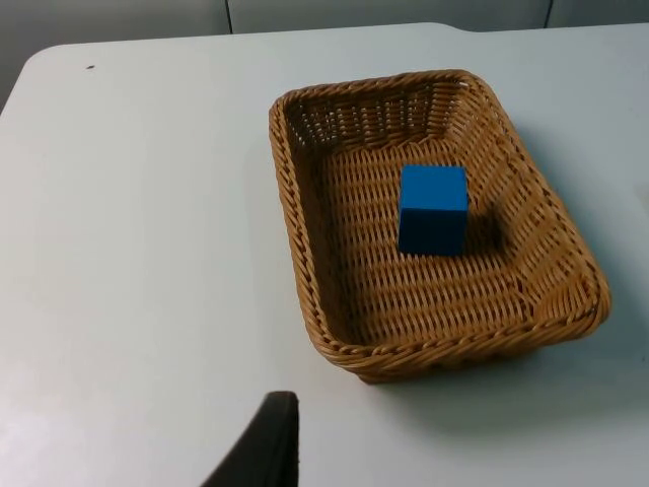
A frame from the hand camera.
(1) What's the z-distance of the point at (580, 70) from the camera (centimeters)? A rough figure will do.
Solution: 68 cm
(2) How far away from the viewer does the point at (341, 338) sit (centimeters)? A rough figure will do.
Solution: 43 cm
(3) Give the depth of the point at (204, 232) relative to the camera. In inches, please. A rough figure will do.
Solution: 21 in
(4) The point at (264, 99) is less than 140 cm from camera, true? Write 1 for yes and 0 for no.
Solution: 1
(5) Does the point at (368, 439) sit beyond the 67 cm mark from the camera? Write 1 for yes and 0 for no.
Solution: 0
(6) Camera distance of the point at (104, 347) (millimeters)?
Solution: 472 mm
